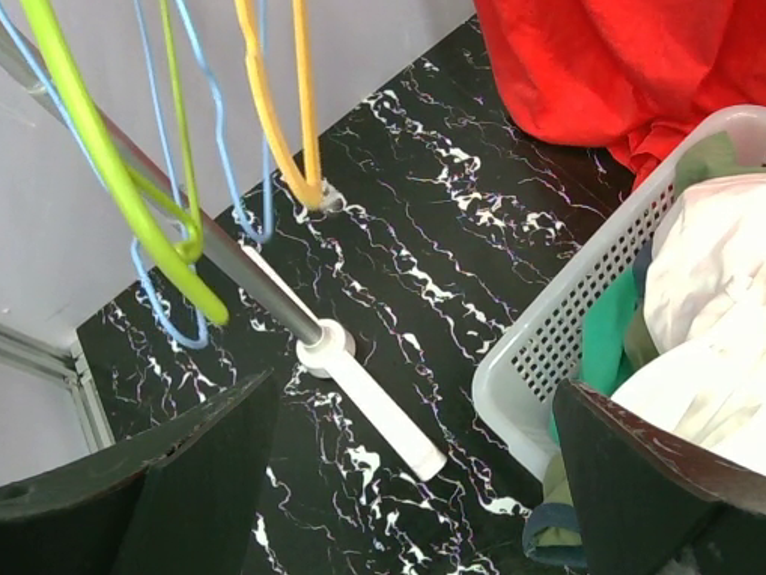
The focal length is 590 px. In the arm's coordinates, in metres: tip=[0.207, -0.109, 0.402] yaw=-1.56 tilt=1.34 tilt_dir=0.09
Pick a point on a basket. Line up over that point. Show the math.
Basket: at (518, 377)
Where the gripper would land: (564, 542)
Error right in the image ~ -0.019 m
Error up in the image ~ 0.122 m
Image right, in the arm's axes = (cos(yaw), sin(yaw)) = (cos(-1.56), sin(-1.56)) = (0.011, -1.000)
Image up, in the arm's axes = (-sin(yaw), cos(yaw)) = (1.000, 0.011)
Move = error right * image right + error up * image up = -0.019 * (0.011, -1.000) + 0.122 * (1.000, 0.011) = (0.122, 0.020) m
Target = tip + move = (0.207, -0.109) + (0.122, 0.020) = (0.329, -0.089) m
Distance to move = sqrt(0.122**2 + 0.020**2) = 0.124 m
Lined up before the move (within 0.02 m)? 0.124 >= 0.02, so no
